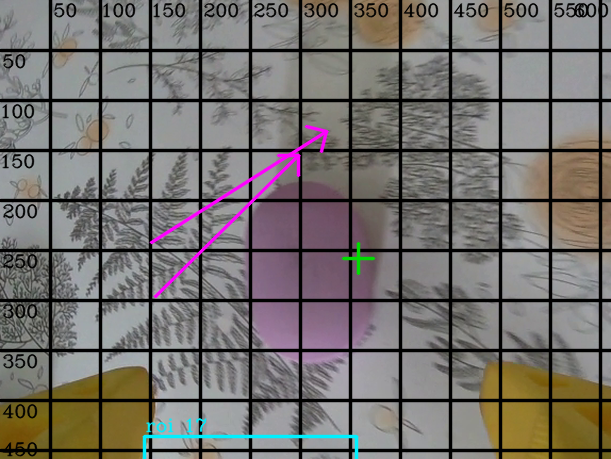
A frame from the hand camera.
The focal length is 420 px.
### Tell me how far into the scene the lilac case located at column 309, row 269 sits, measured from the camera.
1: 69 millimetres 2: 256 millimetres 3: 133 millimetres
3: 133 millimetres

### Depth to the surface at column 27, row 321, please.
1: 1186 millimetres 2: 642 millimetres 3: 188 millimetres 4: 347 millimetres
3: 188 millimetres

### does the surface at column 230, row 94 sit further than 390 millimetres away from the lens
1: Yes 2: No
2: No

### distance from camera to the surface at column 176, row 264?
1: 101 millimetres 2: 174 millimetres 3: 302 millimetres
2: 174 millimetres

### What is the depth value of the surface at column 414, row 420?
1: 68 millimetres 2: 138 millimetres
2: 138 millimetres

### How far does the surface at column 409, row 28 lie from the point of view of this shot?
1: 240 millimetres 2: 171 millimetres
2: 171 millimetres

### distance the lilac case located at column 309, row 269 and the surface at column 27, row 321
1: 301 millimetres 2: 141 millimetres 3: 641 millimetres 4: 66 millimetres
2: 141 millimetres

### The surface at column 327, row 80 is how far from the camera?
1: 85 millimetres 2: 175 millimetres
2: 175 millimetres

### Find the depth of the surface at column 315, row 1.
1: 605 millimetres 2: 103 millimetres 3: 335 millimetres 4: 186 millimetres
4: 186 millimetres

